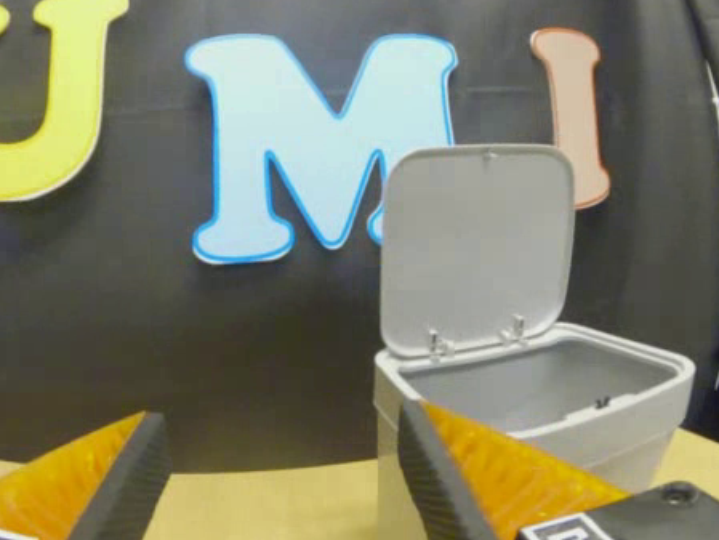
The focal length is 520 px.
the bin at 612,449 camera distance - 31.0 centimeters.
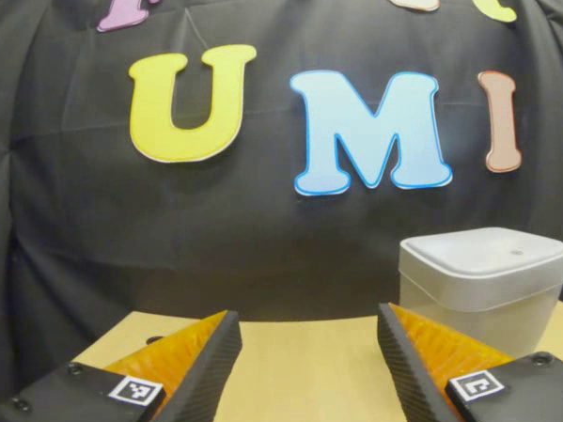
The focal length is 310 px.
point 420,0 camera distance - 42.9 centimeters.
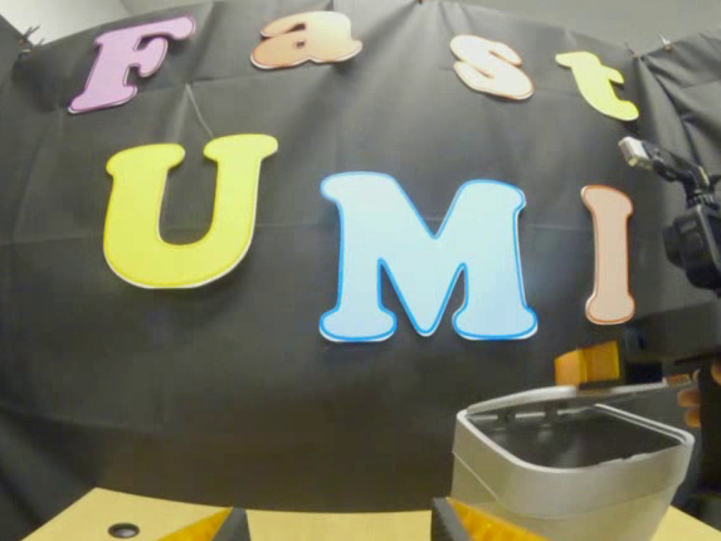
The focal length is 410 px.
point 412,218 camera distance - 74.2 centimeters.
